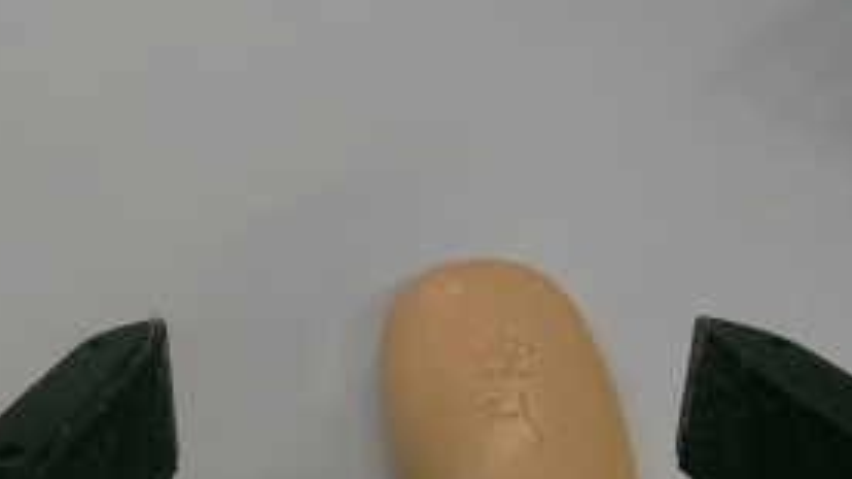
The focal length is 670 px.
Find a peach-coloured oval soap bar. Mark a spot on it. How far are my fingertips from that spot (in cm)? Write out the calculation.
Where the fingertips would meet: at (419, 357), depth ≈ 11.2 cm
Peach-coloured oval soap bar: at (513, 465), depth ≈ 14.7 cm
Ahead = object depth − fingertip depth = 14.7 − 11.2 = 3.5 cm
Right of the fingertips ≈ 2.4 cm
Down from the fingertips ≈ 2.6 cm
Total distance = √(ahead² + right² + down²) = √(3.5² + 2.4² + 2.6²) = 5.0 cm
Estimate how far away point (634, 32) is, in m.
0.272
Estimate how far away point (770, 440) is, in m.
0.079
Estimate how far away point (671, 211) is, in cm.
21.8
